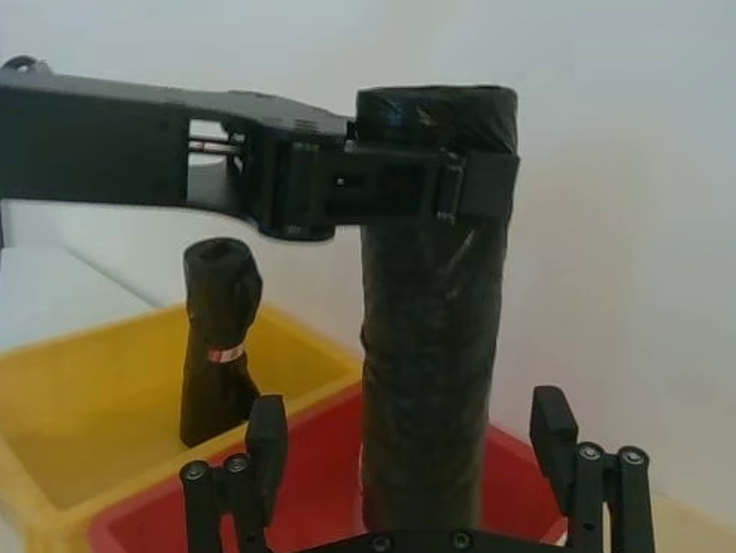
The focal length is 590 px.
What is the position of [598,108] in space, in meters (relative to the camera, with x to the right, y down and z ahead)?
(0.134, -0.098, 0.336)

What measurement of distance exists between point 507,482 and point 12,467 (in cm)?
29.9

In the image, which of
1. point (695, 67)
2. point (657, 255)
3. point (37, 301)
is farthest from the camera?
point (37, 301)

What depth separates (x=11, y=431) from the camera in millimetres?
427

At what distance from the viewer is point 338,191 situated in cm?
13.7

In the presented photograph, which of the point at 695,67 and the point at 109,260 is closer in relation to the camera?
the point at 695,67

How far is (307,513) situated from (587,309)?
23.2 cm

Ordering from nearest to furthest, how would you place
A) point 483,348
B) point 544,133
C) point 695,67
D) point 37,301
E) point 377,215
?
point 377,215 < point 483,348 < point 695,67 < point 544,133 < point 37,301

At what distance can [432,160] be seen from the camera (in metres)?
0.148

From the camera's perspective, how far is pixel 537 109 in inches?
14.11

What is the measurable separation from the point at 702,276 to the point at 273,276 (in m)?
0.348

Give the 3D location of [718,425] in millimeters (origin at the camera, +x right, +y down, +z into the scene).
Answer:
(205, 87, 332)

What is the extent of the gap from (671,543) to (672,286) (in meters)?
0.159

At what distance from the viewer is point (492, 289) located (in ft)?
0.581

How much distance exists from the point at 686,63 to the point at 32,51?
28.36 inches

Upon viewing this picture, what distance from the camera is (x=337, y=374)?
1.522 ft

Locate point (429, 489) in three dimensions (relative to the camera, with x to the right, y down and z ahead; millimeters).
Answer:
(21, 73, 199)

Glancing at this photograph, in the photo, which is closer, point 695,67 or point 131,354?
point 695,67

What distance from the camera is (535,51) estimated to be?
1.158ft

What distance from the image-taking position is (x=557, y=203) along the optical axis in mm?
362

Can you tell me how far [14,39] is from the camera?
0.734 metres

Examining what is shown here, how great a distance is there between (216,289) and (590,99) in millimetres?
258

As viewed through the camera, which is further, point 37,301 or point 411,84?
point 37,301
